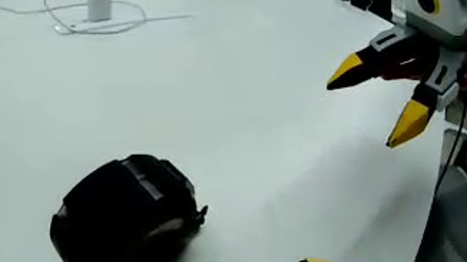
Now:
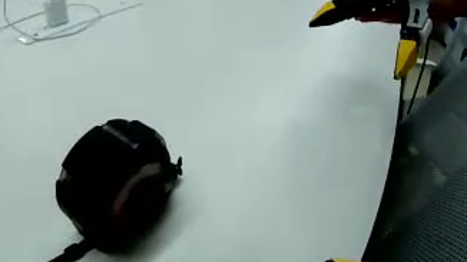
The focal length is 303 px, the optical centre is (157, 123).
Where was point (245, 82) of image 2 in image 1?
[288, 125]
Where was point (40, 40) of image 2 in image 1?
[77, 33]
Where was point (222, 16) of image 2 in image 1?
[272, 46]
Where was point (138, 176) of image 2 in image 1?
[154, 232]
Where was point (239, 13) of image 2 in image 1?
[290, 46]
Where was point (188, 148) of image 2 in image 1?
[215, 191]
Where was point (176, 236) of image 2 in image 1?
out of view
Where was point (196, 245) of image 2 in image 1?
out of view
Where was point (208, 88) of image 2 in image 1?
[248, 124]
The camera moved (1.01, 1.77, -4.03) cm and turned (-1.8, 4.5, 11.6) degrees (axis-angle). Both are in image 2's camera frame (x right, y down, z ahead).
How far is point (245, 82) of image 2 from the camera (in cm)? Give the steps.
Match in image 1: (288, 125)
Lens distortion: too large to triangulate
Estimated depth ≈ 41.3 cm
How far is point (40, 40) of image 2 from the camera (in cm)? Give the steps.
Match in image 1: (77, 33)
Lens distortion: too large to triangulate
Estimated depth ≈ 52.8 cm
